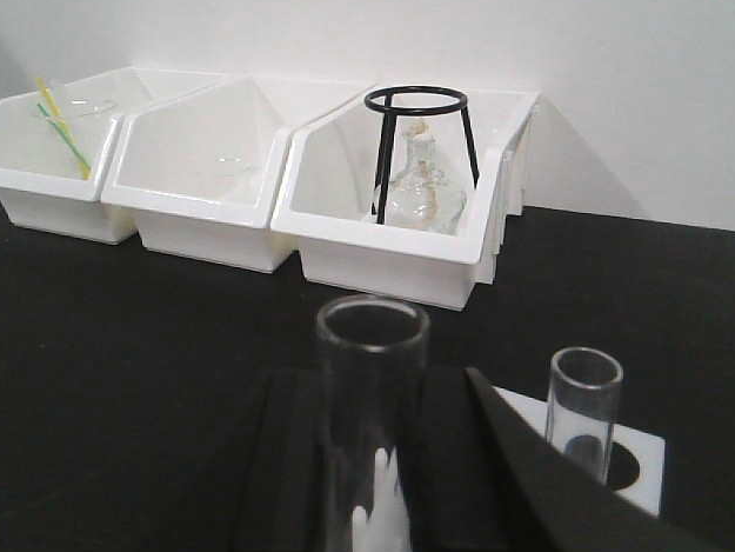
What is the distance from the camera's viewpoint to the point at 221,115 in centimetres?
58.2

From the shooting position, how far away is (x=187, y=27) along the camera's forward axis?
634mm

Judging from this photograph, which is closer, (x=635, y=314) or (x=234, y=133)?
(x=635, y=314)

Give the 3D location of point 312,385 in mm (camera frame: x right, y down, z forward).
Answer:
(-10, 21, 111)

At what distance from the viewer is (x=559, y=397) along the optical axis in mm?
215

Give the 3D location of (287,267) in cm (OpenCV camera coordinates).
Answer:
(-6.6, -0.7, 47.6)

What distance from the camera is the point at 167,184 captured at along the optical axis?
0.52 metres

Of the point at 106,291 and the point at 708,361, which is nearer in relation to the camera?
the point at 708,361

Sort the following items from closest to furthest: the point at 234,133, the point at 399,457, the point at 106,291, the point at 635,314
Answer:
the point at 399,457
the point at 635,314
the point at 106,291
the point at 234,133

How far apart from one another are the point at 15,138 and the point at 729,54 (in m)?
0.63

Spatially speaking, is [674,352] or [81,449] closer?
[81,449]

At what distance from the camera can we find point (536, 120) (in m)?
0.54

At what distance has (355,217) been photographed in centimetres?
53.6

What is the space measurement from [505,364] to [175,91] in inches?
19.72

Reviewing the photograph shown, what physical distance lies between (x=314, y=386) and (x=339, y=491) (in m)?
0.02

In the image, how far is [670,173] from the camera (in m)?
0.52

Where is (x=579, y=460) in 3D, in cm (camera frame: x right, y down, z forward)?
(7.3, 6.4, 20.5)

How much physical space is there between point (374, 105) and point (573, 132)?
209 mm

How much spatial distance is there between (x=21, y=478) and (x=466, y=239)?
0.912ft

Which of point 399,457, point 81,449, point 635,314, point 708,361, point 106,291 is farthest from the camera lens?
point 106,291

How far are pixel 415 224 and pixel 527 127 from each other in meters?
0.15

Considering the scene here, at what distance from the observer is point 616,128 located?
0.52 m

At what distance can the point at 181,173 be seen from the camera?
538mm
